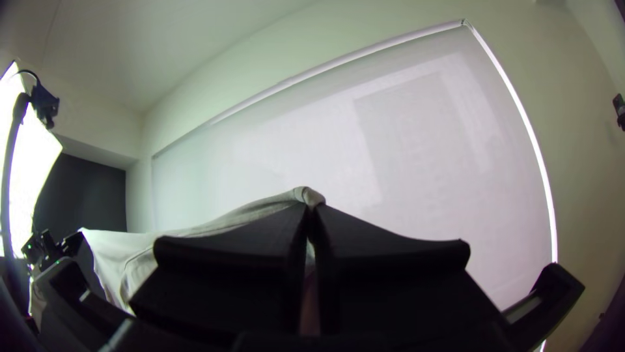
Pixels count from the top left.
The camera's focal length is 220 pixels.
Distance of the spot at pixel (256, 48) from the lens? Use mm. 918 mm
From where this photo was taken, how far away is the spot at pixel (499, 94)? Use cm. 53.5 cm
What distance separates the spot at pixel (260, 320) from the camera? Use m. 0.029 m
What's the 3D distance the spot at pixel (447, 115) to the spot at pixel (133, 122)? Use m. 1.886 m
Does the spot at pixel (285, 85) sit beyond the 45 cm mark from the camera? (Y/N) Y
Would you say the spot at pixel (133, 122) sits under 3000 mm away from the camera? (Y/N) Y
